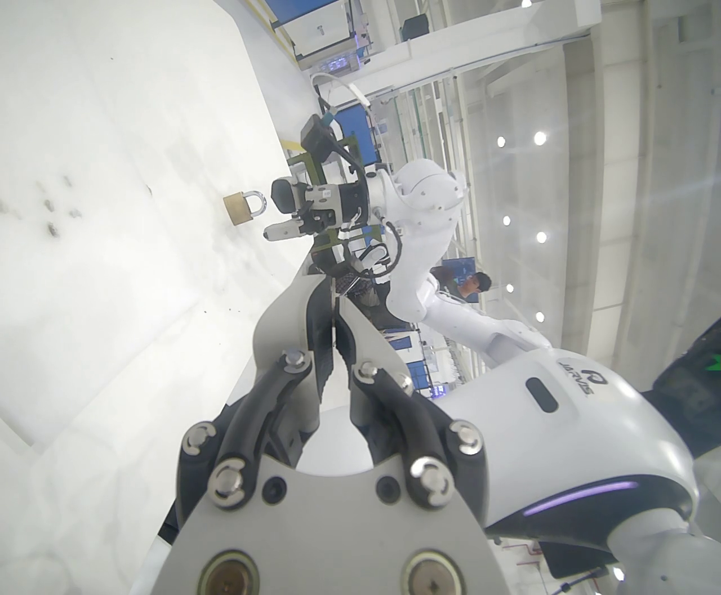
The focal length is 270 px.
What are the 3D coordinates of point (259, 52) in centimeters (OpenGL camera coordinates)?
(-90.0, 275.5, -282.5)

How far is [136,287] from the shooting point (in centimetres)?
23.9

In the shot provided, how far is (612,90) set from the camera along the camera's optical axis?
8.242 feet

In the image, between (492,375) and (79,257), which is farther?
(492,375)

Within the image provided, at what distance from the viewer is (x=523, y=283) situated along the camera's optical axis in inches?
191.41

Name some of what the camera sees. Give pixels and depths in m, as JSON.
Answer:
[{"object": "padlock", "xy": [244, 207], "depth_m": 0.415}]

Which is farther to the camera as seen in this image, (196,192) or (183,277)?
(196,192)

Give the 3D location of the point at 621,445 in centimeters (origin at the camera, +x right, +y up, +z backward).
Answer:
(35.2, -18.2, -30.6)

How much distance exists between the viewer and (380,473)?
6.2 centimetres

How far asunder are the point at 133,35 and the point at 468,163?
548.9cm

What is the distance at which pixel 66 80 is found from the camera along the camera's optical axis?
0.651ft

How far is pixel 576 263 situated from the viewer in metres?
3.762

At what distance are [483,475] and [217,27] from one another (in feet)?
2.579

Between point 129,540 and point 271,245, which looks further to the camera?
point 271,245

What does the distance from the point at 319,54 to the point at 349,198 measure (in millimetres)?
5540

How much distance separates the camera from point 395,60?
3.722 m

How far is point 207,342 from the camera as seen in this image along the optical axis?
0.313 metres

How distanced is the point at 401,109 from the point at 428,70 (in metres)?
0.999
